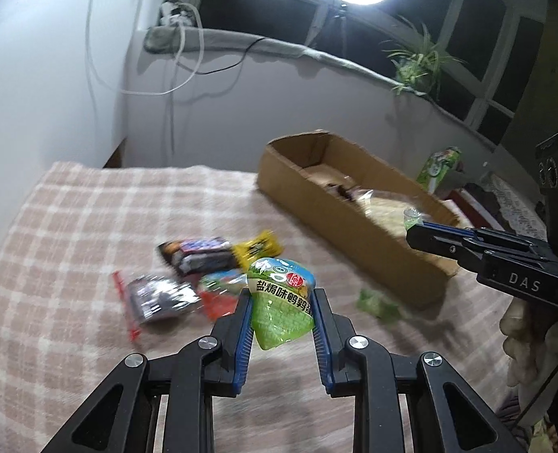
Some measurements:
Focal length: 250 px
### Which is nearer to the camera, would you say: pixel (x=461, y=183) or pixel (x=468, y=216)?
Pixel (x=468, y=216) is nearer.

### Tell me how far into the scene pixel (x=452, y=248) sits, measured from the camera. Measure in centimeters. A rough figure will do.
Roughly 14 cm from the viewpoint.

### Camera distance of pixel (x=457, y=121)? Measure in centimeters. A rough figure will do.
I'd estimate 76 cm.

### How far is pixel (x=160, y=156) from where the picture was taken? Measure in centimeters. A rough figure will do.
68 cm, roughly.

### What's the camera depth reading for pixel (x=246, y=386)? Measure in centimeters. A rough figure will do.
It's 15 cm away.

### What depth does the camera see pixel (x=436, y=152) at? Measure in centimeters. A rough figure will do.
It's roughly 86 cm from the lens.

